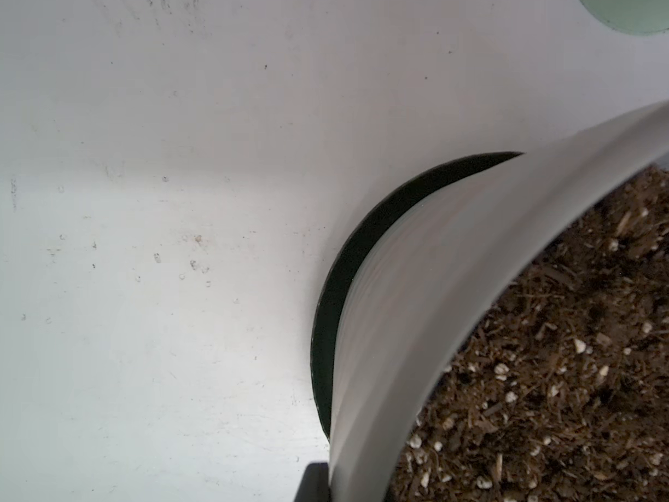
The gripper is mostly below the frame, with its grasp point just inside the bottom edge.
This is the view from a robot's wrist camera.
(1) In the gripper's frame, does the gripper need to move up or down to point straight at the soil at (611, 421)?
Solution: You'd move down.
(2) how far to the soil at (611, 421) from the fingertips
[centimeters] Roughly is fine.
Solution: The gap is 14 centimeters.
